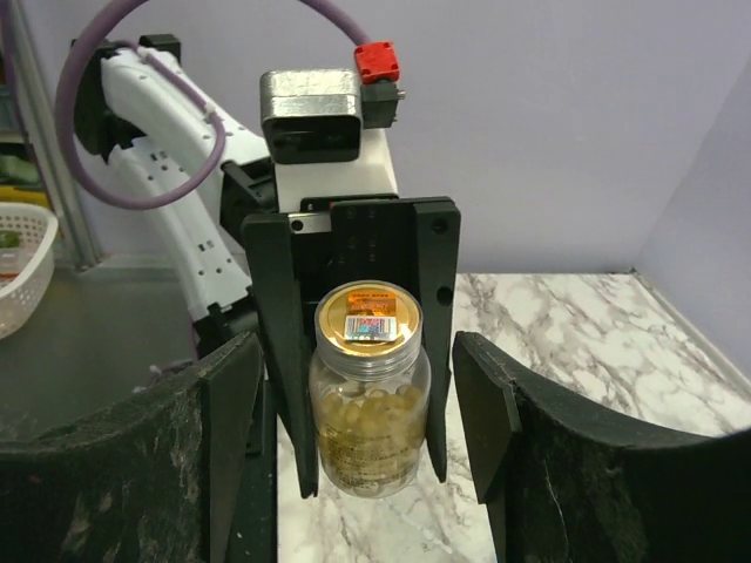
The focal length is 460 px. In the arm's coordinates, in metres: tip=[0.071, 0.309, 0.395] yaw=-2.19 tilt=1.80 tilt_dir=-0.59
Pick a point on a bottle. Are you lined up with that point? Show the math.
Bottle: pixel (369, 381)
Going straight down, the gripper lands at: (350, 376)
Offset right in the picture ≈ 0.007 m
Offset up in the picture ≈ 0.001 m
Picture right, in the arm's axes = (cos(yaw), sin(yaw)) = (cos(-2.19), sin(-2.19)) = (-0.580, -0.814)
Picture up, in the arm's axes = (-sin(yaw), cos(yaw)) = (0.814, -0.580)
Move = offset right × picture right + offset up × picture up = 0.007 × (-0.580, -0.814) + 0.001 × (0.814, -0.580) = (-0.003, -0.006) m
Target = tip + move = (0.071, 0.309) + (-0.003, -0.006) = (0.068, 0.303) m
Distance to move = √((-0.003)² + (-0.006)²) = 0.007 m
Lined up (within 0.02 m)? 0.007 < 0.02, so yes
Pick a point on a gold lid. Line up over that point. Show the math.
Gold lid: pixel (335, 310)
Going straight down, the gripper lands at: (350, 376)
Offset right in the picture ≈ -0.008 m
Offset up in the picture ≈ 0.023 m
Picture right, in the arm's axes = (cos(yaw), sin(yaw)) = (cos(-2.19), sin(-2.19)) = (-0.580, -0.814)
Picture up, in the arm's axes = (-sin(yaw), cos(yaw)) = (0.814, -0.580)
Move = offset right × picture right + offset up × picture up = -0.008 × (-0.580, -0.814) + 0.023 × (0.814, -0.580) = (0.023, -0.007) m
Target = tip + move = (0.071, 0.309) + (0.023, -0.007) = (0.094, 0.302) m
Distance to move = √(0.023² + (-0.007)²) = 0.024 m
Lined up already (within 0.02 m)? 0.024 ≥ 0.02, so no
